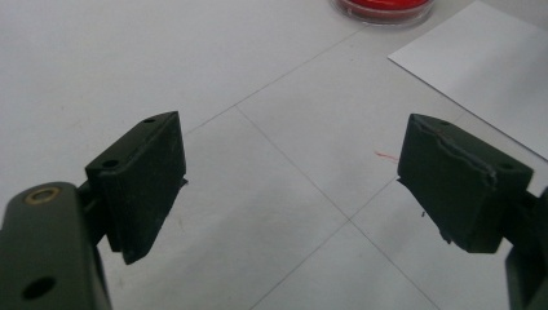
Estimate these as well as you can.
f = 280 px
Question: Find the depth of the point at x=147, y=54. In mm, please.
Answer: Around 194 mm.

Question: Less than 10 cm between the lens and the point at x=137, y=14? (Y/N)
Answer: N

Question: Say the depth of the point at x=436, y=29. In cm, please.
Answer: Looks like 20.2 cm.

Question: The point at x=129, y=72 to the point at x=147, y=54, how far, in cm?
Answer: Around 2.0 cm, point to point.

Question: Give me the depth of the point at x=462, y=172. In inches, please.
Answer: It's about 2.5 in away.

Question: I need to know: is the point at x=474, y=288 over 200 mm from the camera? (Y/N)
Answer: N

